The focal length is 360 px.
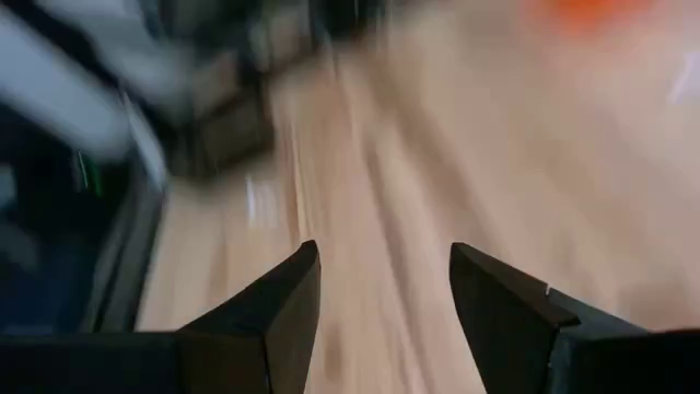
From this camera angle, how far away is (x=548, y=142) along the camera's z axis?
0.296 metres

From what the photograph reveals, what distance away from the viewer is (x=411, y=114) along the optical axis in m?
0.390

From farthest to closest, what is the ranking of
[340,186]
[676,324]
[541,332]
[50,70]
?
1. [50,70]
2. [340,186]
3. [676,324]
4. [541,332]

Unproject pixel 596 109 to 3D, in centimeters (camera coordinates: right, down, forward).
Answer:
(20.0, -7.2, 29.2)

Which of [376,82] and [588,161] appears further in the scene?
[376,82]

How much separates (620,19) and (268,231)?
1.338ft

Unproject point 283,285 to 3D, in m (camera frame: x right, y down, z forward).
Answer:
(-0.015, 0.019, 0.074)

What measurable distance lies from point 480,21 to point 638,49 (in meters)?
0.172

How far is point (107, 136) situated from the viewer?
61.3 cm

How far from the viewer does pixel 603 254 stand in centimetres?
23.4

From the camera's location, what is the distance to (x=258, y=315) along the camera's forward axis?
0.203ft

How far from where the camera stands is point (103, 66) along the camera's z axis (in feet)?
1.696

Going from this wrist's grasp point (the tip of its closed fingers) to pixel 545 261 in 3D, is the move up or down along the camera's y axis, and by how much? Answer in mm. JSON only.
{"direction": "down", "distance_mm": 27}

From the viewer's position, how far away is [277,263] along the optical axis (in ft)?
1.186

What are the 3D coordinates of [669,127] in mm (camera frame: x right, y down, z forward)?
(231, -51, 258)

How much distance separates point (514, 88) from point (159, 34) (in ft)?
1.592

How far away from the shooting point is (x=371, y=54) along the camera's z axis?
492mm

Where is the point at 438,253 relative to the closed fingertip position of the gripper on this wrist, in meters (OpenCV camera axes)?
(0.056, 0.028, 0.180)

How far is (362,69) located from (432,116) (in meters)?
0.157

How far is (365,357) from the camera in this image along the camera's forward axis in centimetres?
27.0

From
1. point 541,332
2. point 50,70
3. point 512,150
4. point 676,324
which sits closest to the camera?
point 541,332

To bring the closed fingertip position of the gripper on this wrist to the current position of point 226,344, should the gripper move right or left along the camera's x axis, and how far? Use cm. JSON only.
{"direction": "left", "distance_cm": 2.7}

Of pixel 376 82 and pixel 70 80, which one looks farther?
pixel 70 80

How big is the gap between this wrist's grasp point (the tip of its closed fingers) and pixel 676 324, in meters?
0.201

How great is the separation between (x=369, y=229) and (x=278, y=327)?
0.889 ft

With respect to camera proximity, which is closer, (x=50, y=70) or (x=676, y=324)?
(x=676, y=324)

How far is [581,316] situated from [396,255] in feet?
0.803
